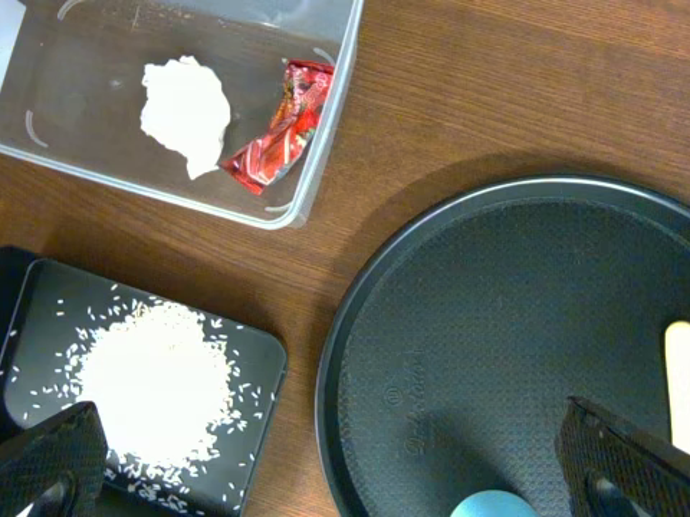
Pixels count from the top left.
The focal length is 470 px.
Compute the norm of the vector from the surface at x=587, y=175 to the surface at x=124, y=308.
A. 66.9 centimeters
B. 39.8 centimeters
B.
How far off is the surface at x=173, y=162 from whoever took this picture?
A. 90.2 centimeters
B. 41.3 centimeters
B.
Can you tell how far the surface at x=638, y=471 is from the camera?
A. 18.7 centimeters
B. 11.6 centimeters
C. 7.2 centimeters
C.
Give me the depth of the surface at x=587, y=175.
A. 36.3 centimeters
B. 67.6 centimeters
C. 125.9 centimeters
A.
